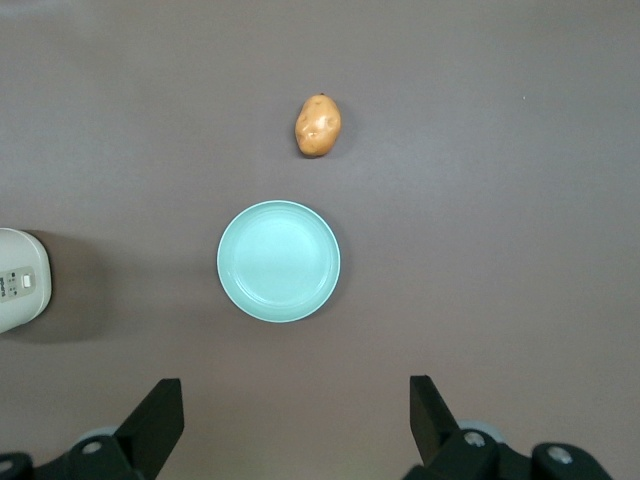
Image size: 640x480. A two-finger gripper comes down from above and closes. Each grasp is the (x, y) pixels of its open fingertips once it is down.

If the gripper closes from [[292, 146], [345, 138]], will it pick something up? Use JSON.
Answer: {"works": true}

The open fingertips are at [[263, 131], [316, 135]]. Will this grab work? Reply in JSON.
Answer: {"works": false, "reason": "finger_hits_object"}

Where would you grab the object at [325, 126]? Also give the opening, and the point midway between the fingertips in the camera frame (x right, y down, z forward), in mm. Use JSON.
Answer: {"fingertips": [[290, 127], [346, 126]], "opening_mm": 87, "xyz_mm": [-10, -179, 604]}

